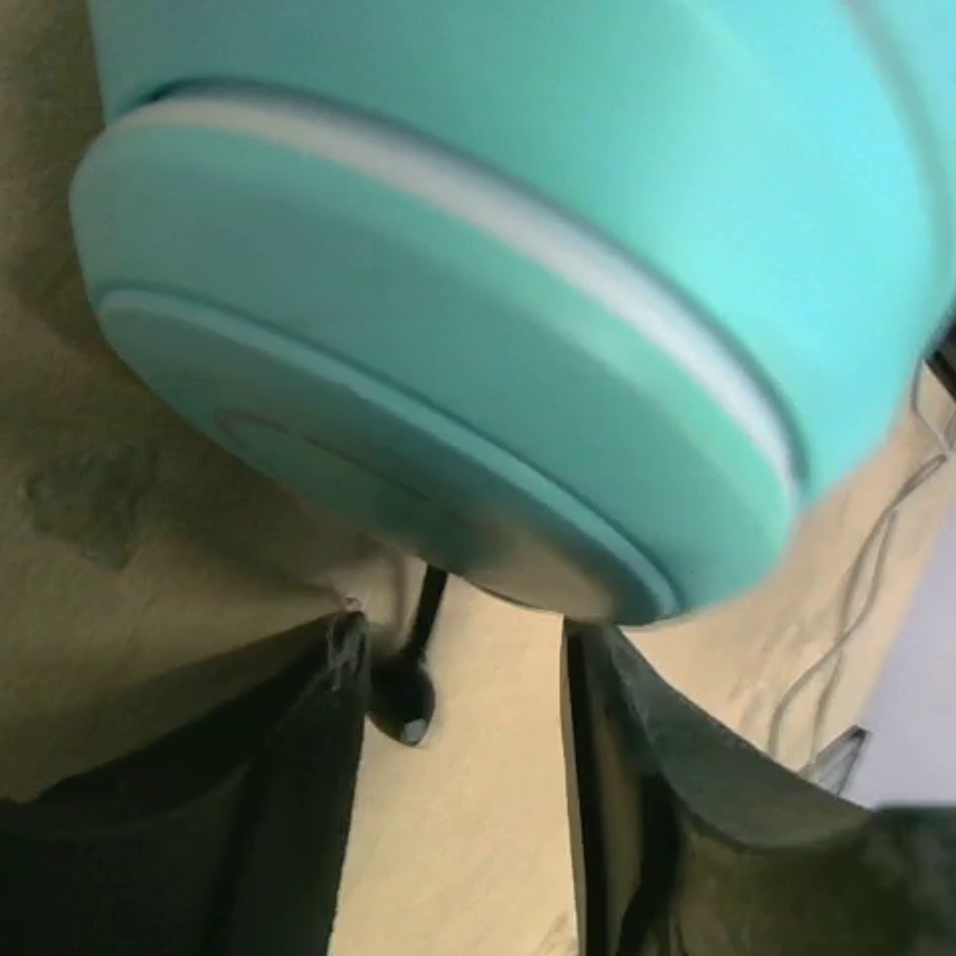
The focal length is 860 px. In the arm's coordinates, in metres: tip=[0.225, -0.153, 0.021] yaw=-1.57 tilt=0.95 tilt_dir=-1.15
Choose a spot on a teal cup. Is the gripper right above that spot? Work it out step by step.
Teal cup: pixel (469, 299)
Going straight down, the gripper lands at: (407, 591)
Gap right in the picture: about -0.049 m (measured parallel to the ground, though from here the point appears right of the landing spot)
Gap up in the picture: about 0.077 m
Picture right, in the arm's axes = (cos(yaw), sin(yaw)) = (cos(-1.57), sin(-1.57)) = (0.001, -1.000)
Picture up, in the arm's axes = (-sin(yaw), cos(yaw)) = (1.000, 0.001)
Move = gap right * picture right + gap up * picture up = -0.049 * (0.001, -1.000) + 0.077 * (1.000, 0.001) = (0.077, 0.049) m
New position = tip + move = (0.225, -0.153) + (0.077, 0.049) = (0.302, -0.104) m
Length of the move = sqrt(0.077^2 + 0.049^2) = 0.091 m
Lined up (within 0.02 m)? 0.091 >= 0.02, so no
